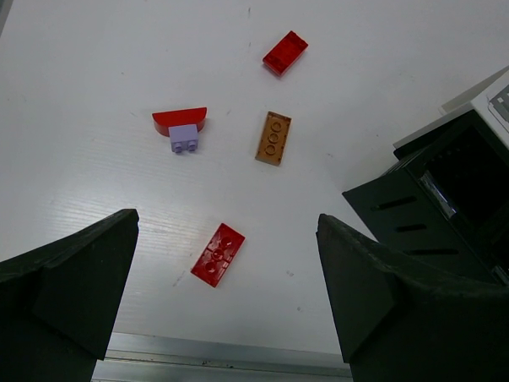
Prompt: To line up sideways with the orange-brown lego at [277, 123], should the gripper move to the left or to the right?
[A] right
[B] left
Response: [A] right

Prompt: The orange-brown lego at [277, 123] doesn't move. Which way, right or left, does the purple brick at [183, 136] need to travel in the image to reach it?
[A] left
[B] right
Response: [B] right

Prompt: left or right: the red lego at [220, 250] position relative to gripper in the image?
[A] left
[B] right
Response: [A] left

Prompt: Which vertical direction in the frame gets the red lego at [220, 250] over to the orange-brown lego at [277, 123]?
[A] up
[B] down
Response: [A] up

